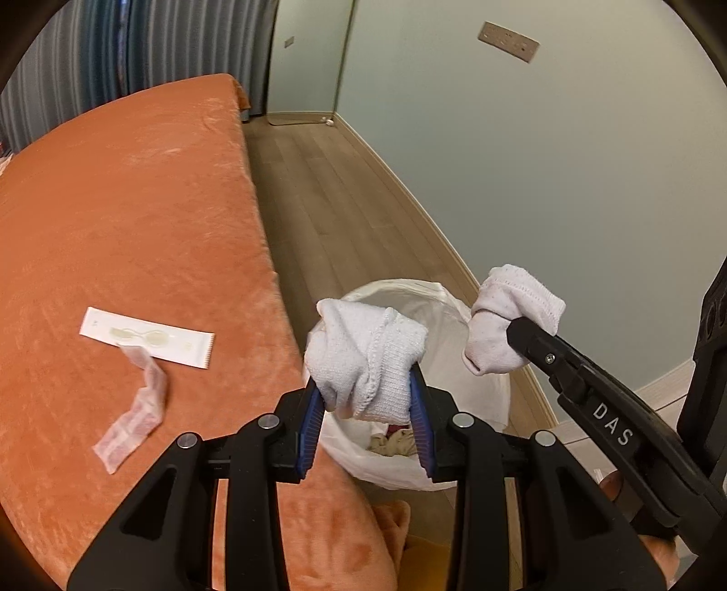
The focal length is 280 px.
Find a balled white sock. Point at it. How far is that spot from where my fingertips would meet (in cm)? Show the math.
Where the fingertips would meet: pixel (364, 368), depth ≈ 13.1 cm
Balled white sock: pixel (363, 358), depth ≈ 10.4 cm
Ahead = object depth - fingertip depth = 10.4 - 13.1 = -2.7 cm
Right of the fingertips ≈ 0.0 cm
Down from the fingertips ≈ -1.1 cm
Total distance = √(ahead² + right² + down²) = √((-2.7)² + 0.0² + (-1.1)²) = 2.9 cm
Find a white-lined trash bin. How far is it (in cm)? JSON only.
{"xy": [454, 314], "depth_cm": 37.7}
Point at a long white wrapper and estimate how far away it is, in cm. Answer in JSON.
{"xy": [145, 336], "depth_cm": 26.0}
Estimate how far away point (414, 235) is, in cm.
123.6
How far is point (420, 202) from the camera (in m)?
1.26
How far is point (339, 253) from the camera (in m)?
1.06
